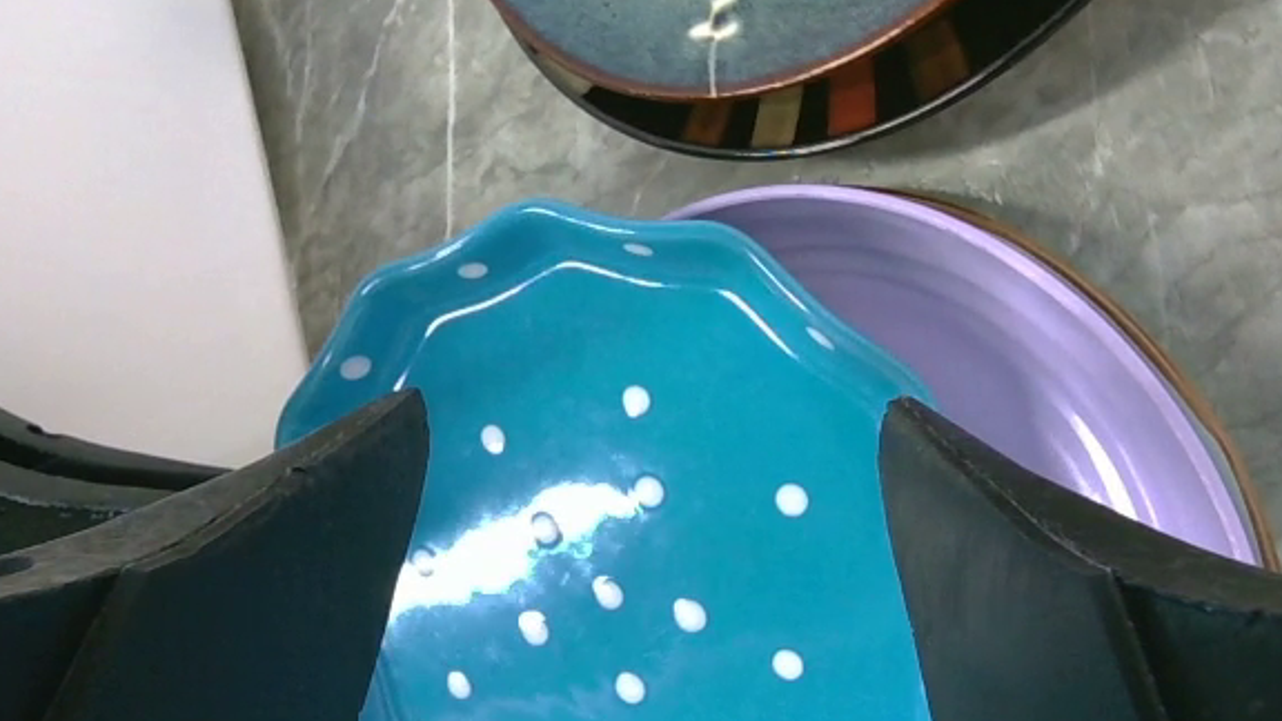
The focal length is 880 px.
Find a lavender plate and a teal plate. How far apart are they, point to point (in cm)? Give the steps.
Lavender plate: pixel (1024, 363), depth: about 19.4 cm
Teal plate: pixel (648, 637), depth: about 22.6 cm
Offset in the image plane: about 11.2 cm
Depth offset = 22.6 - 19.4 = 3.2 cm
Distance = sqrt(offset in the image plane^2 + depth offset^2) = sqrt(11.2^2 + 3.2^2) = 11.6 cm
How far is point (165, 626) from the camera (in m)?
0.075
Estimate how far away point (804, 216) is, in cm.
20.9
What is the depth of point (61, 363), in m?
0.288
